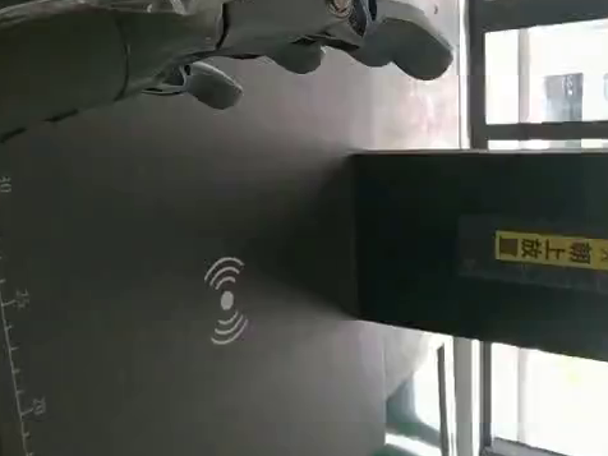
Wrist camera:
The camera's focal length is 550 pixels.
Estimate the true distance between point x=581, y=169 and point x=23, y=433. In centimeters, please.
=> Somewhere around 36 centimeters.
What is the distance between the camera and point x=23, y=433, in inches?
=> That's 10 inches.
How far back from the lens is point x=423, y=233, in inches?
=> It's roughly 18 inches from the lens.
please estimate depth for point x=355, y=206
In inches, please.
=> It's roughly 19 inches from the lens.
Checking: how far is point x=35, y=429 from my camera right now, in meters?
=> Somewhere near 0.25 meters.
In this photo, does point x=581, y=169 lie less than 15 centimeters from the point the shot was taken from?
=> no
